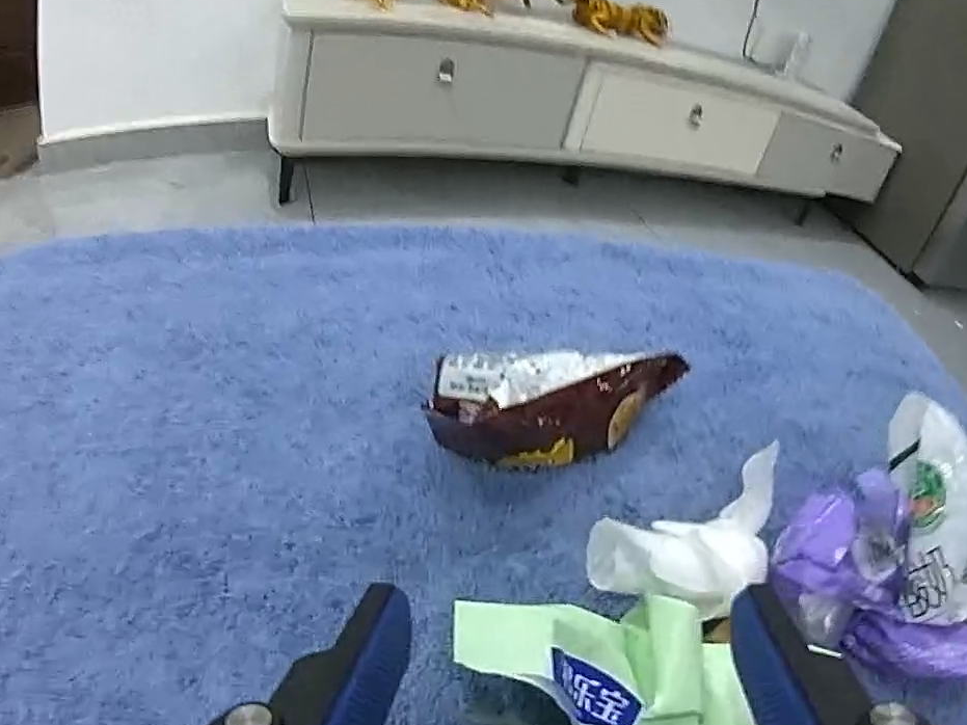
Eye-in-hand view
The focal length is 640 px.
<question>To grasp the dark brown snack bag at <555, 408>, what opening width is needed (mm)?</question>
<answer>About 38mm.</answer>
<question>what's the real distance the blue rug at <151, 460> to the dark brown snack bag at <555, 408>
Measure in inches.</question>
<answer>About 5.4in.</answer>
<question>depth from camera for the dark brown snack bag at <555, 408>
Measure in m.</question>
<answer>About 0.200m.</answer>
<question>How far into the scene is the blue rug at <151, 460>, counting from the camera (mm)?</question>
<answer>About 177mm.</answer>
